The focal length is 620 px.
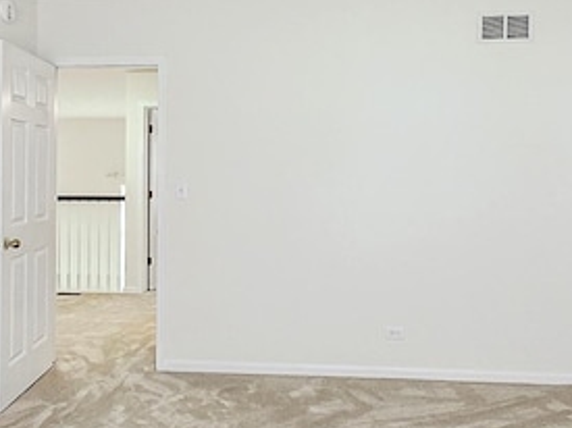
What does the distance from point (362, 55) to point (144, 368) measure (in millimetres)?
2428

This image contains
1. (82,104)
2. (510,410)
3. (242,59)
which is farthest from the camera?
(82,104)

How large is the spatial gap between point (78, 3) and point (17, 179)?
1289 mm

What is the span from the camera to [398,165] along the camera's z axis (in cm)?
377

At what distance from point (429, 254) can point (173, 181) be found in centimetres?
167

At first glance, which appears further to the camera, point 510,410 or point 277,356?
point 277,356

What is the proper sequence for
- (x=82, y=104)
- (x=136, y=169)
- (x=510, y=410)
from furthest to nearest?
(x=82, y=104) > (x=136, y=169) > (x=510, y=410)

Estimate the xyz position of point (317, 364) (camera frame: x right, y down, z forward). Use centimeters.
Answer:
(20, 94, 388)

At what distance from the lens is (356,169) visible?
3.80m

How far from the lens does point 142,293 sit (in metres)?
6.86

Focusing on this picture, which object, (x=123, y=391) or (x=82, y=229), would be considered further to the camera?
(x=82, y=229)

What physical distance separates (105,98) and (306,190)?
17.0 ft

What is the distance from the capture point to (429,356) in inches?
149

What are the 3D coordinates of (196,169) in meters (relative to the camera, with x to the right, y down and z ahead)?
(-0.56, -0.29, 3.92)

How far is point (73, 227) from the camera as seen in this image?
7.47 m

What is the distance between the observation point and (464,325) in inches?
148

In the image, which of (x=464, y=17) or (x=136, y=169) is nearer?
(x=464, y=17)

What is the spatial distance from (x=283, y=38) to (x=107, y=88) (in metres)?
4.21

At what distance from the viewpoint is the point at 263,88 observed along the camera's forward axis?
3850mm

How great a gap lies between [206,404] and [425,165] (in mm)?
1884

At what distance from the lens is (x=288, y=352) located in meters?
3.90

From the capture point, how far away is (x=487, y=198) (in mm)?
3688

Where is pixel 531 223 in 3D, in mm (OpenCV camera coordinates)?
(1480, 53, 3654)
